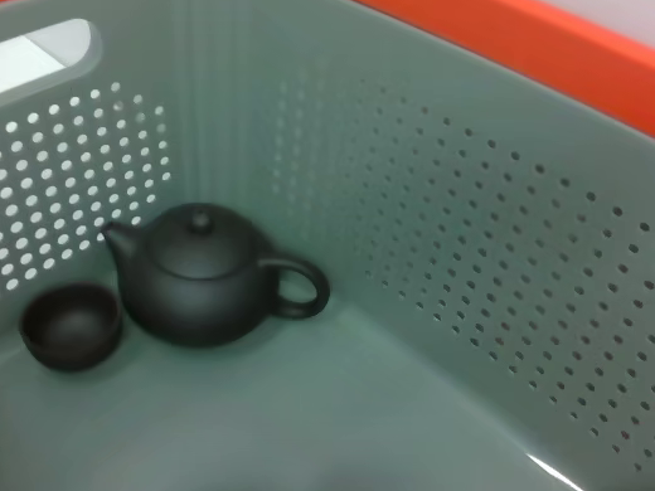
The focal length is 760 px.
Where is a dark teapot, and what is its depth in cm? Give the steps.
Pixel: (197, 271)
Edge pixels: (121, 294), (282, 255)
Size in pixels = √((282 - 121)² + (294 - 255)²) = 166 px
Physical size ≈ 8.7 cm
Depth = focal length · physical size / size in pixels = 760 · 8.7 / 166 = 39.8 cm
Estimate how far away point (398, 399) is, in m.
0.377
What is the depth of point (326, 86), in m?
0.341
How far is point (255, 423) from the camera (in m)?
0.365
